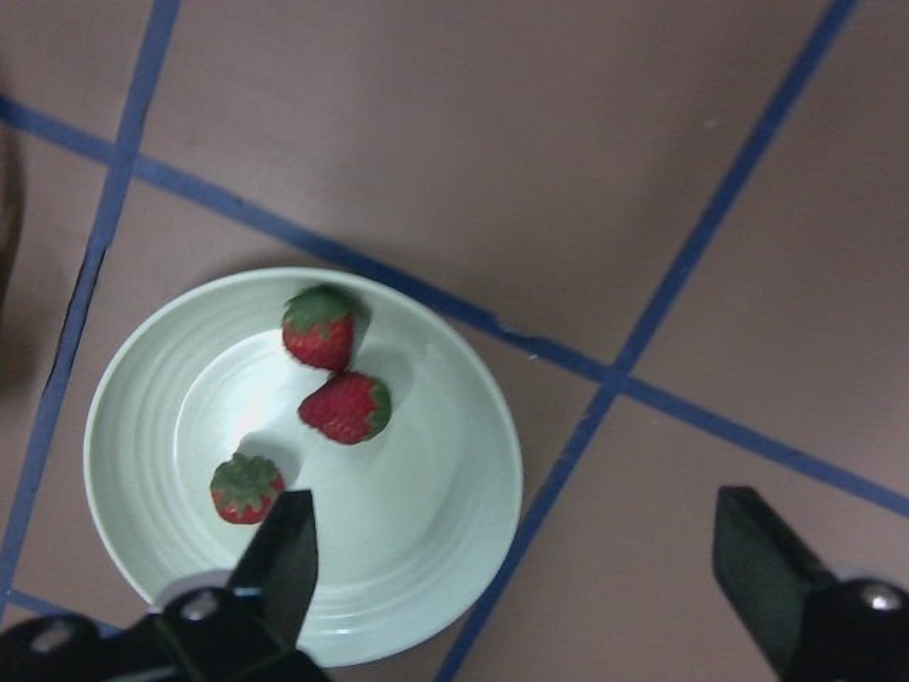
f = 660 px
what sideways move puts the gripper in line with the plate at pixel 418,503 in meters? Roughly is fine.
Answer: 0.04m to the left
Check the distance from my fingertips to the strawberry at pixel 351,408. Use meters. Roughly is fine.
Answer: 0.14m
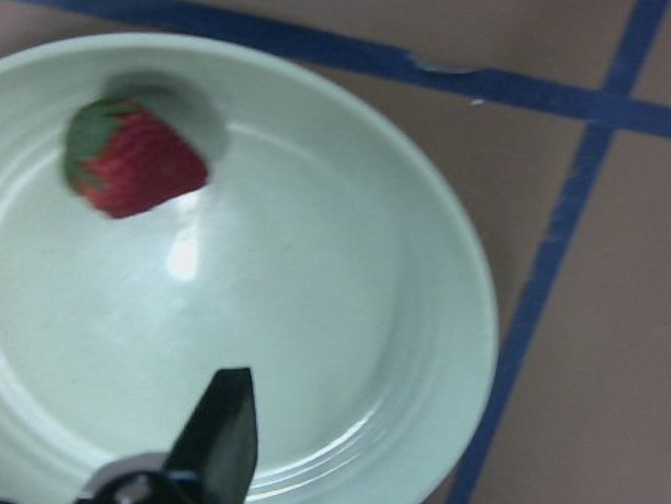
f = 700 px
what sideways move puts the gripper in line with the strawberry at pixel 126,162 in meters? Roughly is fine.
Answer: 0.09m to the left
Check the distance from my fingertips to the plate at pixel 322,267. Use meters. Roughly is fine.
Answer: 0.08m
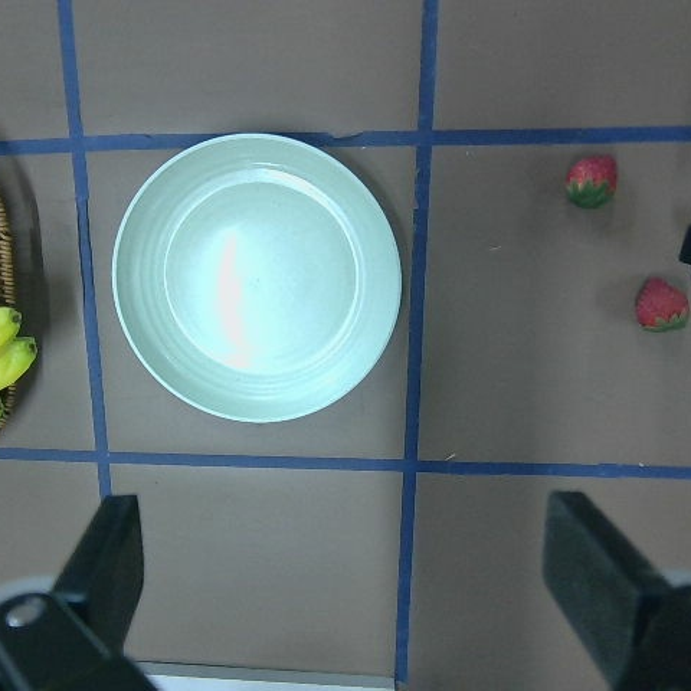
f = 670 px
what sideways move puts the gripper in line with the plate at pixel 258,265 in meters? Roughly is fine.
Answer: 0.04m to the left
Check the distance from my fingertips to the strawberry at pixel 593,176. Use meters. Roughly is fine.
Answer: 0.35m
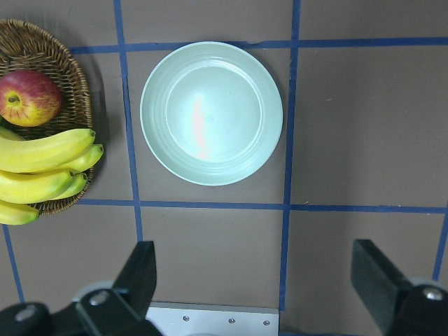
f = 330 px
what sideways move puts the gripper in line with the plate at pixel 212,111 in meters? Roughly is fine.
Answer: 0.04m to the left
